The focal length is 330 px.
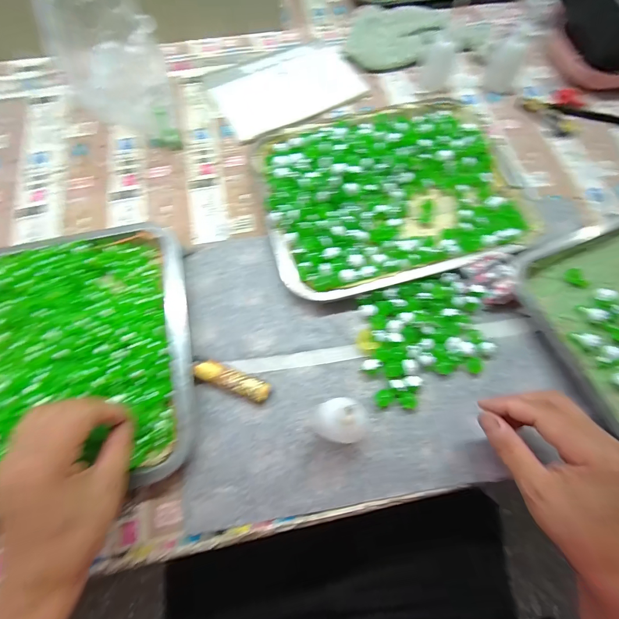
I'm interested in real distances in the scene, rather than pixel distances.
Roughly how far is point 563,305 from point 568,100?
311mm

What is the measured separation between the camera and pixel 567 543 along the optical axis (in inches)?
8.84

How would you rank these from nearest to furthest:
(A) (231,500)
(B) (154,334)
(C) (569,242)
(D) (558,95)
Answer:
(A) (231,500), (B) (154,334), (C) (569,242), (D) (558,95)

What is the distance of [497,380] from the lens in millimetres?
331

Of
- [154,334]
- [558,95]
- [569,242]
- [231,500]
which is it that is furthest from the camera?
[558,95]

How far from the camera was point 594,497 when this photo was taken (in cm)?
21.7

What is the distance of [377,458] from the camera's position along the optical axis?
11.82 inches

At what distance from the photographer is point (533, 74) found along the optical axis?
489mm

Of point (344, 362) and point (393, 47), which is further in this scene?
point (393, 47)

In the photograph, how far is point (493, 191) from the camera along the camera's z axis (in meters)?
0.406

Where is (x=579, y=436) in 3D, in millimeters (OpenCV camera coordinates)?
(185, 87, 229)

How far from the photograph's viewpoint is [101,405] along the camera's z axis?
245 millimetres

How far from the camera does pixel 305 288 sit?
0.342 meters

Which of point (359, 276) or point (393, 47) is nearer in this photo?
point (359, 276)

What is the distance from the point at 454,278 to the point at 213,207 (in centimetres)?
28.9

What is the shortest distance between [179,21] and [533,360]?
780 millimetres

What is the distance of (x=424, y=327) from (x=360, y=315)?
6.5cm

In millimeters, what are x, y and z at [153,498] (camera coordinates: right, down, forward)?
(-135, 164, 289)

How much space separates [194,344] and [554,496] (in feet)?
1.021

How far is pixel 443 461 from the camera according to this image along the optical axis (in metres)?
0.301

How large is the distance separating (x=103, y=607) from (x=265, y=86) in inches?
45.93

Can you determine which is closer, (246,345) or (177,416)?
(177,416)

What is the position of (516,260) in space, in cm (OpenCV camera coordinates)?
(21.7, -5.2, 35.1)
